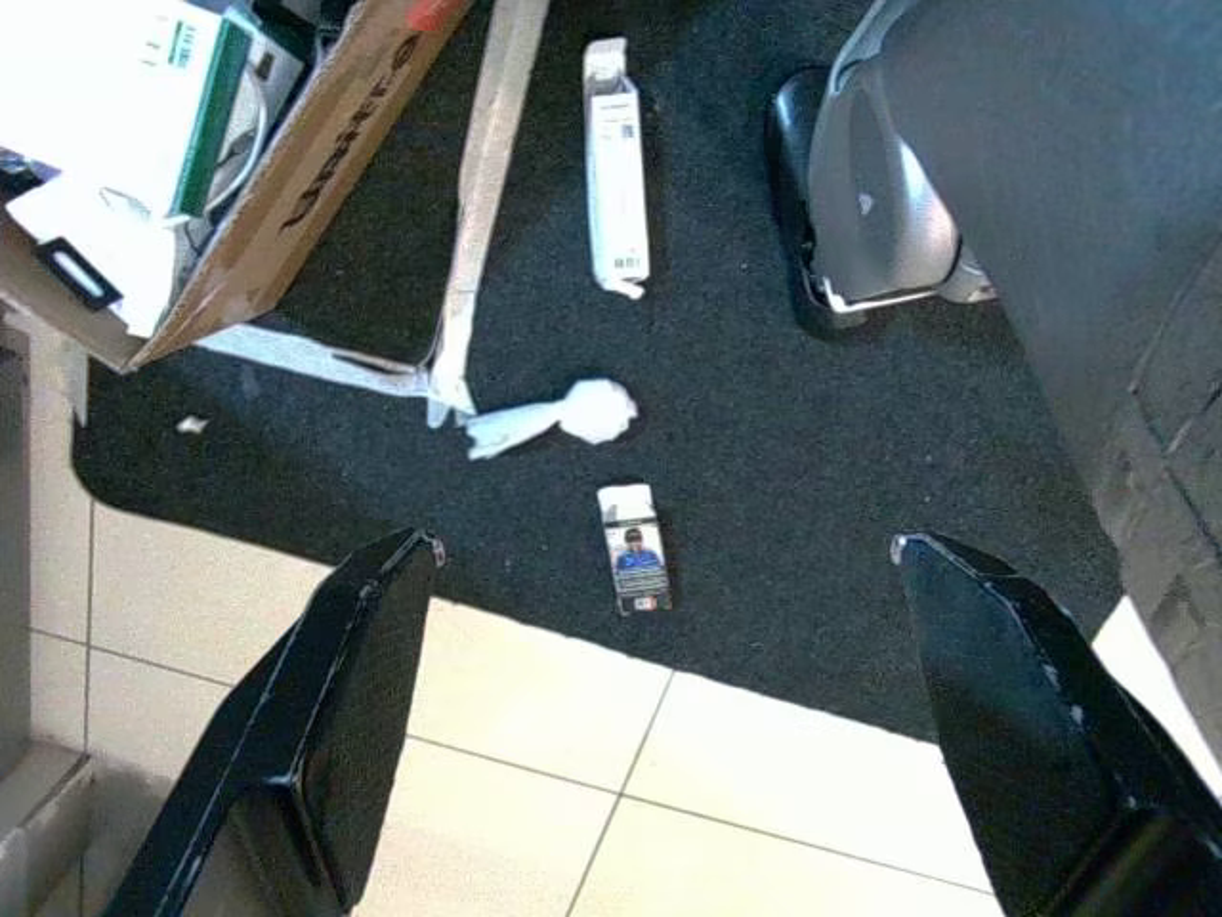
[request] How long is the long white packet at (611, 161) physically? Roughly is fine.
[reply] roughly 0.17 m
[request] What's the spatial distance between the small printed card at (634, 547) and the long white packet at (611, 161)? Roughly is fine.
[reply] roughly 0.32 m
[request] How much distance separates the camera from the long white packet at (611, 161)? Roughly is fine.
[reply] roughly 0.54 m
